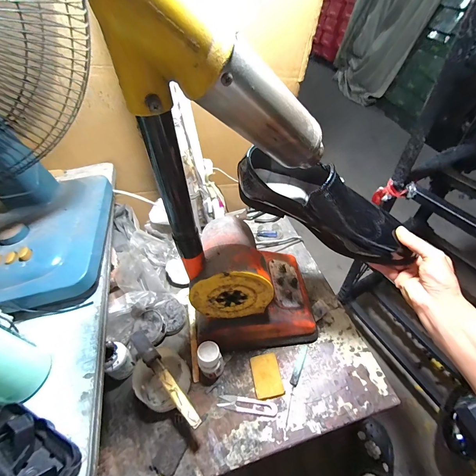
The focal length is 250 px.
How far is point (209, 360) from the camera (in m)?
0.437
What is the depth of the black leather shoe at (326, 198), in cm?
37.4
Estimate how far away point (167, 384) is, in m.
0.413
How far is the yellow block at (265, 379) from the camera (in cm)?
46.7
